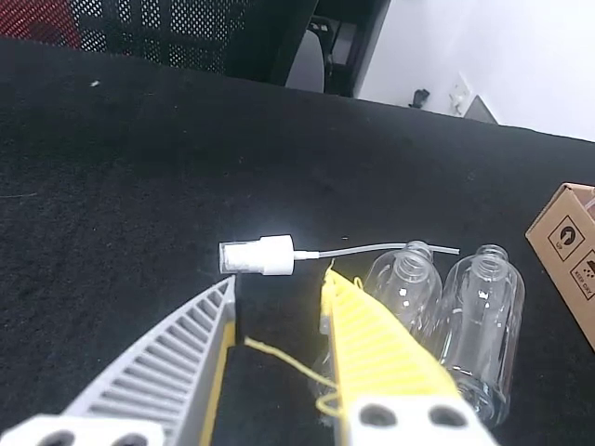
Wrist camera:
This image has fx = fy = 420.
<question>distance camera point (393, 90)
Answer in millimeters.</question>
<answer>2157mm</answer>
<question>distance camera point (312, 115)
Answer in millimeters.</question>
<answer>398mm</answer>
<question>distance camera point (249, 390)
Answer in millimeters.</question>
<answer>205mm</answer>
<question>distance camera point (31, 60)
Answer in millimeters.</question>
<answer>370mm</answer>
<question>distance camera point (79, 126)
Answer in millimeters.</question>
<answer>317mm</answer>
<question>distance camera point (467, 92)
Answer in millimeters.</question>
<answer>1762mm</answer>
